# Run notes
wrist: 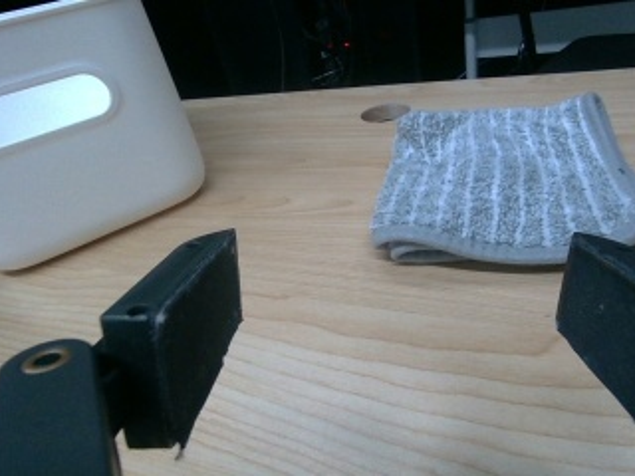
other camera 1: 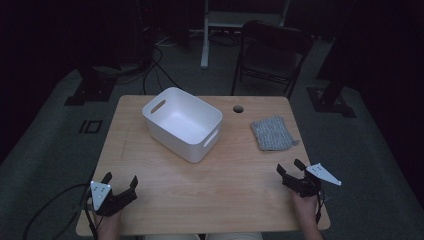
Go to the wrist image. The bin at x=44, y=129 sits 285 millimetres from the camera.
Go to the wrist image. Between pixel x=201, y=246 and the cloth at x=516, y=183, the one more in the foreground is pixel x=201, y=246.
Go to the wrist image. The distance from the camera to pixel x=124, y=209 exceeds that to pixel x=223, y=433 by 150 millimetres.
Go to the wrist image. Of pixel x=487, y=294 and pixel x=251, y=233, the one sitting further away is pixel x=251, y=233.
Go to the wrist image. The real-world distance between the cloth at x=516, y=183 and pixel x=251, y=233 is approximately 170 millimetres.
